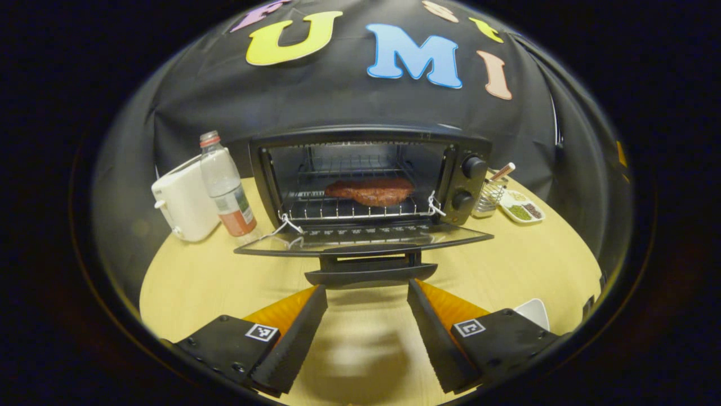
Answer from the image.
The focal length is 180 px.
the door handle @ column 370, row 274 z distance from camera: 0.134 m
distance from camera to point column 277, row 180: 0.253 m
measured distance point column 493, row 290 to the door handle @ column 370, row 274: 0.218 m
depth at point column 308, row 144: 0.214 m
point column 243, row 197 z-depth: 0.270 m
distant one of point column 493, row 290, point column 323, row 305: Point column 493, row 290
